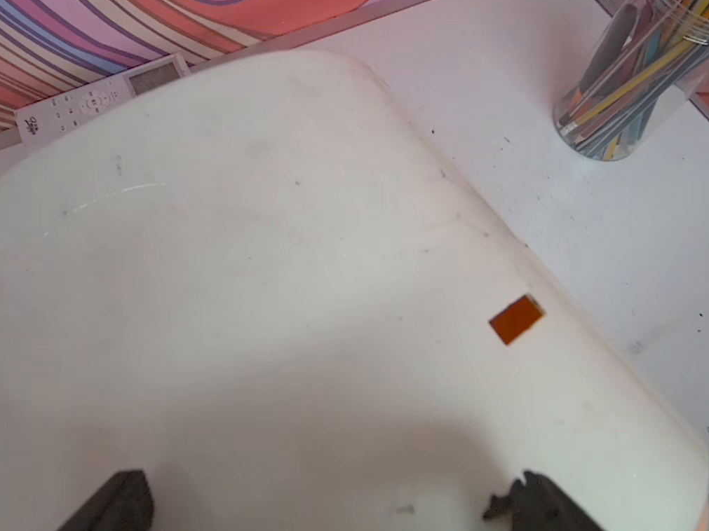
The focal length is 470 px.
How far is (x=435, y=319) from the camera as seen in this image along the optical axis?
0.385 feet

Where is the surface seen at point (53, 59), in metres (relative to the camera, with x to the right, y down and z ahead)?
(-0.265, -0.170, 0.389)

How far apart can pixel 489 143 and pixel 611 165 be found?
11.5 cm

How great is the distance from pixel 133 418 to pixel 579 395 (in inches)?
3.99

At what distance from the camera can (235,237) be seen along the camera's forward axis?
0.12 metres

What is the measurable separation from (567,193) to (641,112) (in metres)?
0.08

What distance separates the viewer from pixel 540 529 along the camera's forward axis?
0.09 meters

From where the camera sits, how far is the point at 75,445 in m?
0.10

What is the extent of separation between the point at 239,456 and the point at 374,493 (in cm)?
2.8

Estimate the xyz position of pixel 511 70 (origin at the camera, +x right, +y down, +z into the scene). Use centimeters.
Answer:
(16.0, -18.9, 48.3)

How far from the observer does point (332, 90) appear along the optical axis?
152 millimetres

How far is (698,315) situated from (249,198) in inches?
16.57

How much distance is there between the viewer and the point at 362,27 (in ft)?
1.59

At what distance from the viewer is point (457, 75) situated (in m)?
0.47

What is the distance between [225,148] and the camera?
13.5cm

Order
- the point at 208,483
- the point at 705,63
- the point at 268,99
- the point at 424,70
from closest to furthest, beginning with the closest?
1. the point at 208,483
2. the point at 268,99
3. the point at 705,63
4. the point at 424,70

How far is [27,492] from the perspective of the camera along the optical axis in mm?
99

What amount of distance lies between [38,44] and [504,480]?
45.7 cm

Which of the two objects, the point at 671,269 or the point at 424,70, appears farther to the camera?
the point at 424,70

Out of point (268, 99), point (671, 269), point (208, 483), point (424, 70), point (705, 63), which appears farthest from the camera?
point (424, 70)

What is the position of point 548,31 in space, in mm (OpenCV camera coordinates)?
(208, -239, 509)

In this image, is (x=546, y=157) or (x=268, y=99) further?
(x=546, y=157)
